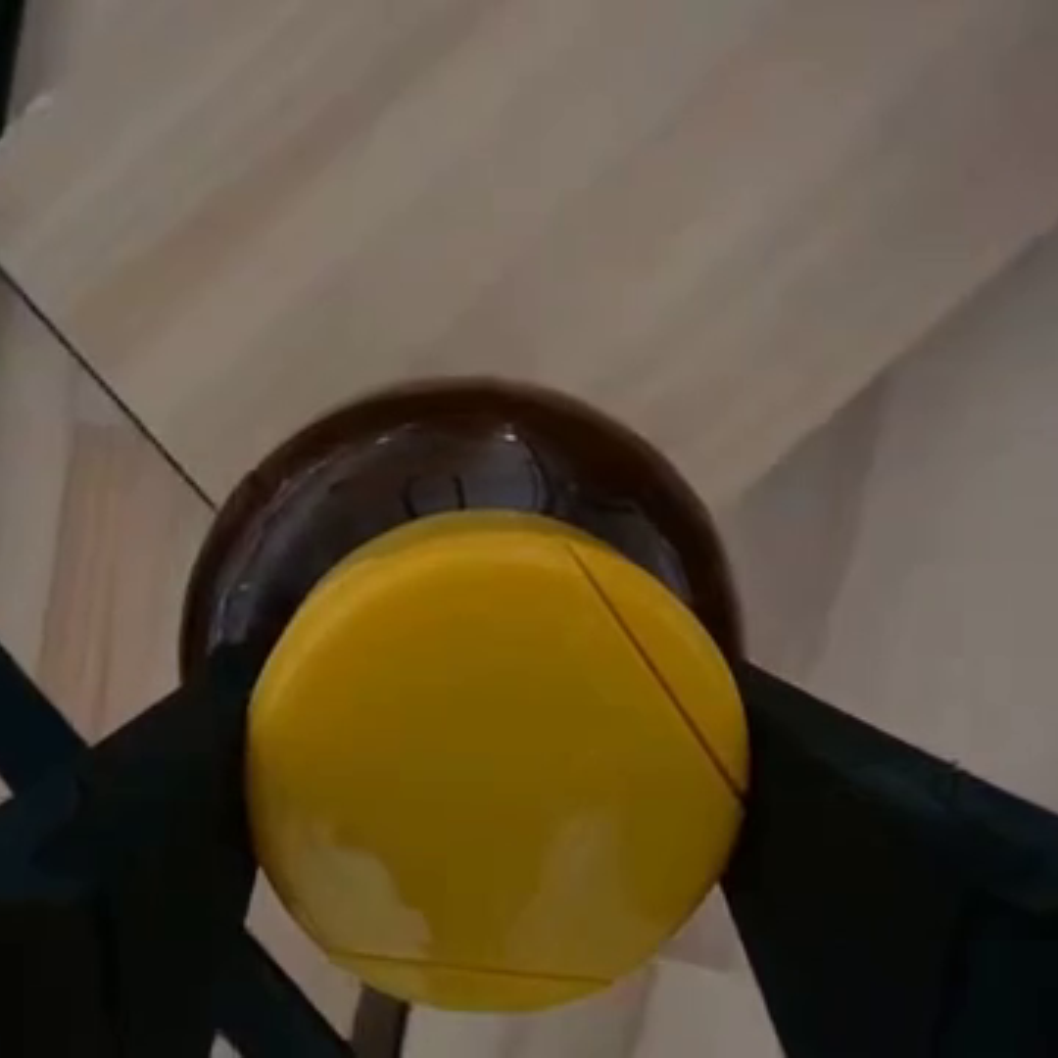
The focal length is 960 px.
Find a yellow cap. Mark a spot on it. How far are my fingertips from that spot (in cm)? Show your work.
Where the fingertips would meet: at (494, 703), depth ~ 11.0 cm
Yellow cap: at (501, 721), depth ~ 8.0 cm
Ahead = object depth - fingertip depth = 8.0 - 11.0 = -3.0 cm
Right of the fingertips ~ -0.2 cm
Down from the fingertips ~ -0.4 cm
Straight-line distance = sqrt(ahead**2 + right**2 + down**2) = sqrt((-3.0)**2 + (-0.2)**2 + (-0.4)**2) = 3.0 cm
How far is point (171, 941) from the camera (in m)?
0.071
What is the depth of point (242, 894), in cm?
9.0
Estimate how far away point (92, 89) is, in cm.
23.9
